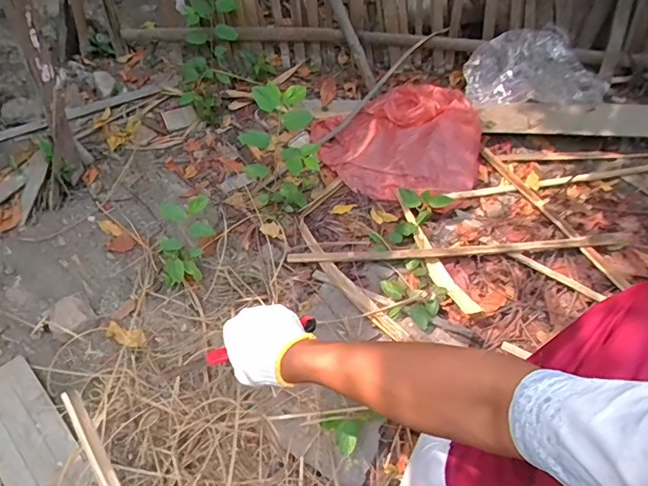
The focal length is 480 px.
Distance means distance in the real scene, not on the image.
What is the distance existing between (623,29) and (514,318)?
756mm

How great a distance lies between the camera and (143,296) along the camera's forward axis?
3.044ft

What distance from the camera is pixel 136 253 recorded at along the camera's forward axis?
1.00m

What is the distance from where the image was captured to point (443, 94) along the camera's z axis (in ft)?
3.99

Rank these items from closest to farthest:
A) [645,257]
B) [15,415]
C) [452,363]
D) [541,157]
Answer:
[452,363]
[15,415]
[645,257]
[541,157]

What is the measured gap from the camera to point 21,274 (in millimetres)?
929

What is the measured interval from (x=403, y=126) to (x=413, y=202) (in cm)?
21.1

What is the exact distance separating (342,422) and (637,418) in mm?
540

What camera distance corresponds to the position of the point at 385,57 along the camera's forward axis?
1348 mm

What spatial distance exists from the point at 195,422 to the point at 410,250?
525 mm

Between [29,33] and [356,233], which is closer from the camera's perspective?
[29,33]

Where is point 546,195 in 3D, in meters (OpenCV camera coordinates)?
(0.501, -0.106, 1.120)

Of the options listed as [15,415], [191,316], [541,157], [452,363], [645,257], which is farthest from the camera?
[541,157]

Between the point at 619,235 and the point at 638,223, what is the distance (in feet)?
0.31

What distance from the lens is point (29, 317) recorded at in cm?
87.4

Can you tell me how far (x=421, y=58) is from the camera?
1.35 metres

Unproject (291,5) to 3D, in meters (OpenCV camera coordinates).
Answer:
(-0.086, -0.618, 1.256)

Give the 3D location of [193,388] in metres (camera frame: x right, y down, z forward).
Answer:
(-0.224, 0.249, 0.814)

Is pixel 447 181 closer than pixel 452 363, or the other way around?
pixel 452 363

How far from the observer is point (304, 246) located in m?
1.02

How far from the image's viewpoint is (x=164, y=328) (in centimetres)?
89.1

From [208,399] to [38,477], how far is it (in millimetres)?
271

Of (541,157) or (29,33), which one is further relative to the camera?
(541,157)
